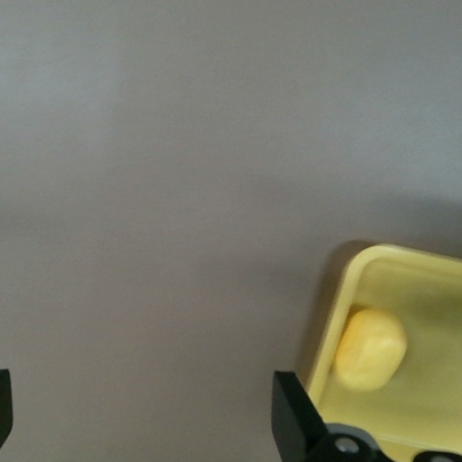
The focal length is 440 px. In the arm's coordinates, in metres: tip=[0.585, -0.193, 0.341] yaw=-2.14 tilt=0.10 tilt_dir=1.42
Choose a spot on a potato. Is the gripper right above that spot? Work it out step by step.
Potato: pixel (371, 348)
Spot straight below the gripper: (189, 249)
Error right in the image ~ 0.187 m
Error up in the image ~ -0.097 m
Image right, in the arm's axes = (cos(yaw), sin(yaw)) = (cos(-2.14), sin(-2.14)) = (-0.539, -0.842)
Image up, in the arm's axes = (-sin(yaw), cos(yaw)) = (0.842, -0.539)
Move = error right * image right + error up * image up = 0.187 * (-0.539, -0.842) + (-0.097) * (0.842, -0.539) = (-0.182, -0.105) m
New position = tip + move = (0.585, -0.193) + (-0.182, -0.105) = (0.403, -0.298) m
Distance to move = sqrt((-0.182)**2 + (-0.105)**2) = 0.210 m
Lined up (within 0.02 m)? 0.210 >= 0.02, so no
